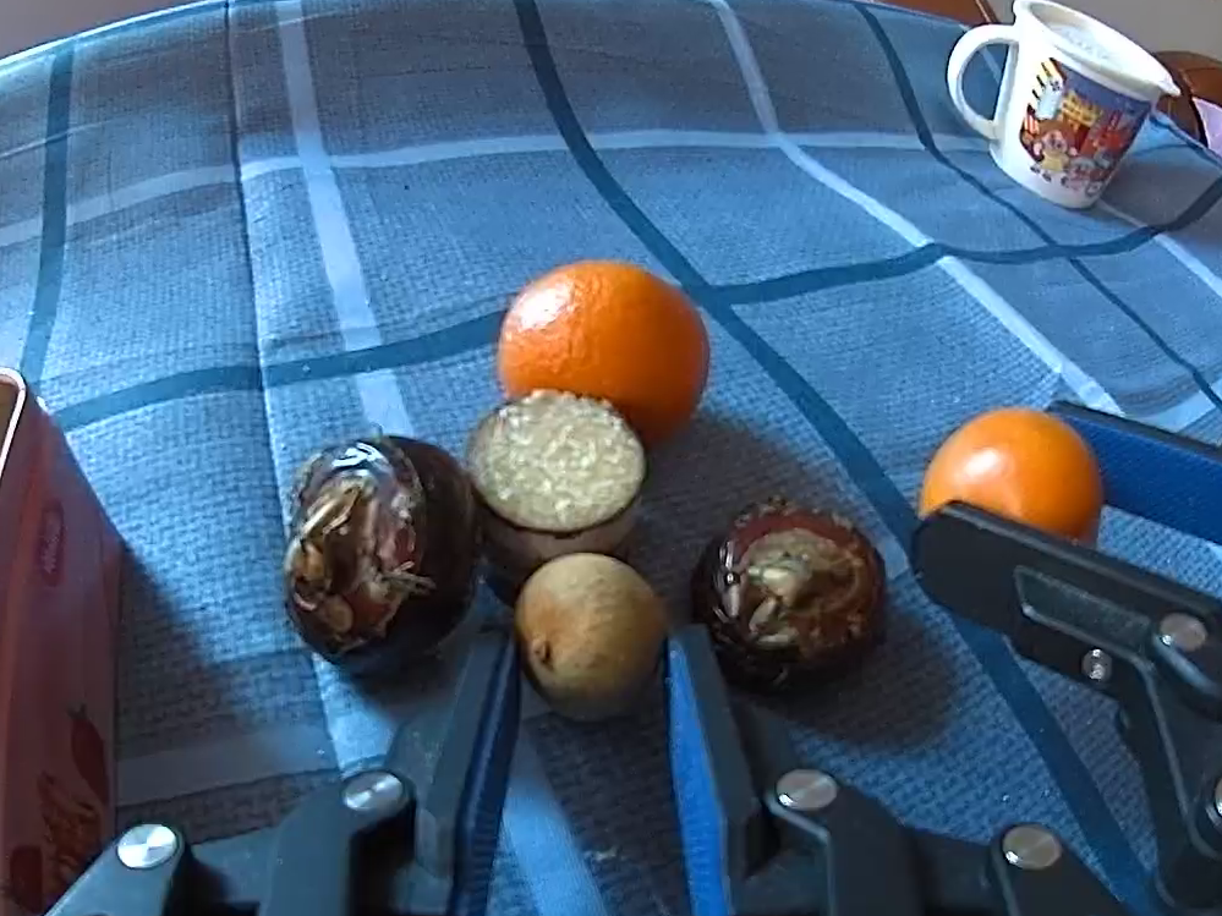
### If this photo were flipped vertically, top to bottom, would the small orange at <608, 333> be on the left or right side of the white printed mug?
A) right B) left
B

### After trading the spots of the small orange at <608, 333> and the white printed mug, which way would the white printed mug have moved in the picture, right or left?
A) left B) right
A

### Is the arm less likely to bump nearby things while moving the white printed mug than while moving the small brown fruit at <587, 614>?
A) no B) yes
A

### Suppose scene points in front of the lens get negative z values. Which object's z is the minimum of the two, the small orange at <608, 333> or the white printed mug?
A) the small orange B) the white printed mug
B

### Is it false that the white printed mug is smaller than the small brown fruit at <587, 614> in real life?
A) no B) yes
B

### Which of the white printed mug or the small orange at <608, 333> could the wrist camera touch with a longer straight move?
A) the white printed mug B) the small orange
A

